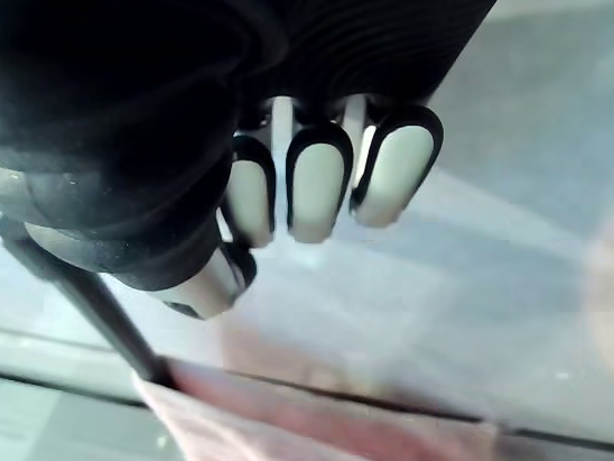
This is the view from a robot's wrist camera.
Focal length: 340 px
The picture puts the spot at (x=232, y=86) at a depth of 6 cm.
Measured from the camera, the spot at (x=349, y=70) is 7 cm away.
Of the spot at (x=567, y=70) and the spot at (x=342, y=95), the one sitting further away is the spot at (x=567, y=70).
The estimated distance from the spot at (x=352, y=86) to the spot at (x=361, y=190) is 3 cm.
As far as I can tell, the spot at (x=352, y=86) is 8 cm from the camera.
The spot at (x=230, y=287) is at a depth of 10 cm.
